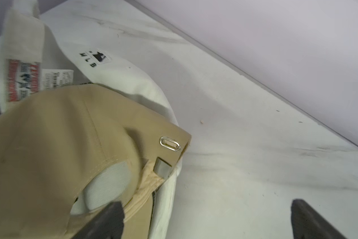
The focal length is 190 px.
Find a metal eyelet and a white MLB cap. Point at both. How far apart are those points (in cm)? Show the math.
Metal eyelet: pixel (170, 143), depth ≈ 20.2 cm
White MLB cap: pixel (125, 75), depth ≈ 23.4 cm
Gap in the image plane ≈ 9.4 cm
Depth gap = 23.4 - 20.2 = 3.2 cm
Distance = √(gap in the image plane² + depth gap²) = √(9.4² + 3.2²) = 9.9 cm
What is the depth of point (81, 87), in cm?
22.6
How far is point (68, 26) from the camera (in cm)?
41.7
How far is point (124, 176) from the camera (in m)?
0.231
